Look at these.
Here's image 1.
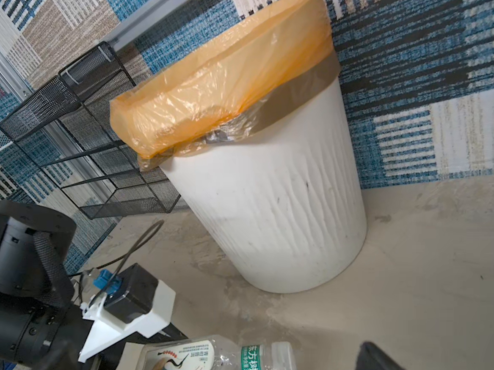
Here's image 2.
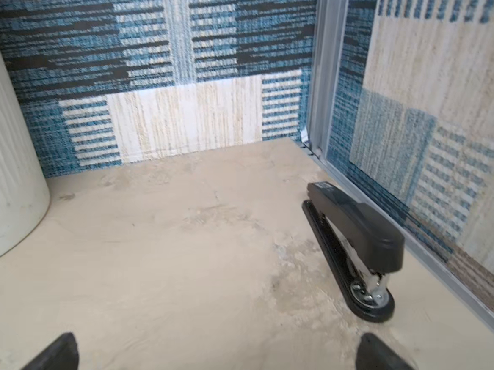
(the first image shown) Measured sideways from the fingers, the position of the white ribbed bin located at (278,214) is 67 millimetres right.
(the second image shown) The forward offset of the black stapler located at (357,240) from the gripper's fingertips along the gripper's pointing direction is 126 millimetres.
